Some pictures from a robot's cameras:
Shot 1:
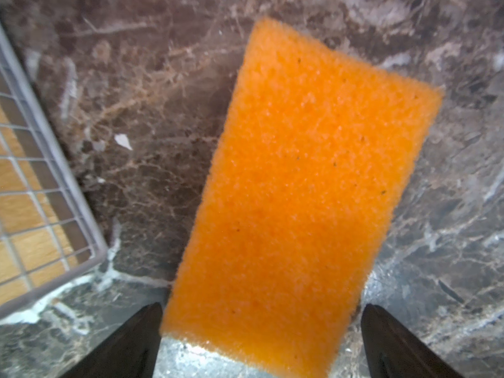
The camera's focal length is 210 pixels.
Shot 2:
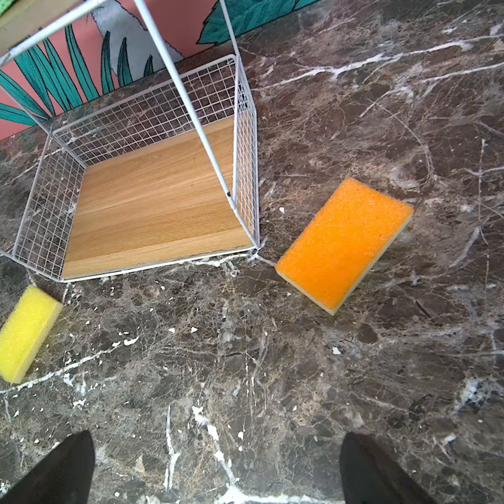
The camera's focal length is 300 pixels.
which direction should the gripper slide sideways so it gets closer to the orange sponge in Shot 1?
right
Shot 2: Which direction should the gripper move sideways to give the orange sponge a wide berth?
left
